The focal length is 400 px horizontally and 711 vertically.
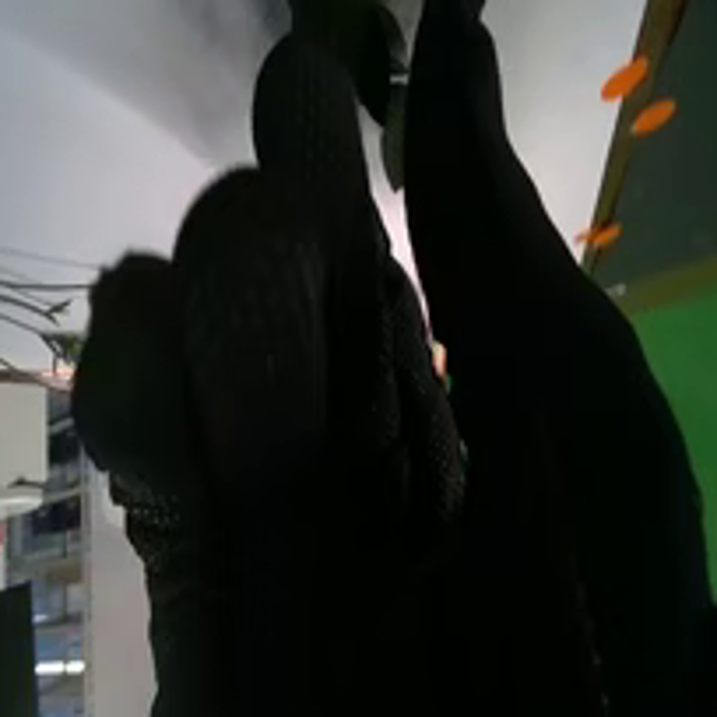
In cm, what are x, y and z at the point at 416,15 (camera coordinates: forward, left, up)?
(9.4, -1.4, 4.6)

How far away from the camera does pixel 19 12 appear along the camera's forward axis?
2.96 inches

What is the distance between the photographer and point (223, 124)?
0.109 m

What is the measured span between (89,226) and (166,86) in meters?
0.059

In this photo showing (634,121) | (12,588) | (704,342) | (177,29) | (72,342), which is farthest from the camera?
(12,588)

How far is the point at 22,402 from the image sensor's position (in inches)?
70.69

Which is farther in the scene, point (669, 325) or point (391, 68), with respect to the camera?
point (669, 325)

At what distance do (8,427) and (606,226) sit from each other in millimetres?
2296

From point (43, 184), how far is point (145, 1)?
0.059 meters

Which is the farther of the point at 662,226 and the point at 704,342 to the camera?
the point at 704,342

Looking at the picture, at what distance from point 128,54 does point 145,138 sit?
0.021 m

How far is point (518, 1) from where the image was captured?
0.099 m

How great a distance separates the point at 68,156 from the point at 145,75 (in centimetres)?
3.3

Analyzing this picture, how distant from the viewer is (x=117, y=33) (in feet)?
0.270

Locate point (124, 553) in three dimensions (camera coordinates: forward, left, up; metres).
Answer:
(2.976, 1.779, -0.834)

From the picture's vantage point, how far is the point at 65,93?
9.1 cm

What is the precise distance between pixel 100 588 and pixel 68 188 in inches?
142.60

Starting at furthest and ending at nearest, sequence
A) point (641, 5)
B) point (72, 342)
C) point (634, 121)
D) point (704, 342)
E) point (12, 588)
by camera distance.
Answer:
point (12, 588)
point (704, 342)
point (72, 342)
point (634, 121)
point (641, 5)

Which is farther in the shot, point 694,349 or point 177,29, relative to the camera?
point 694,349

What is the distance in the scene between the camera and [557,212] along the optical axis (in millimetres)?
194

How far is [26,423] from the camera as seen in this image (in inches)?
70.93

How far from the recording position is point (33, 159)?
0.105m

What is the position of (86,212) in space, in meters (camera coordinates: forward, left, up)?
(0.126, 0.089, 0.027)
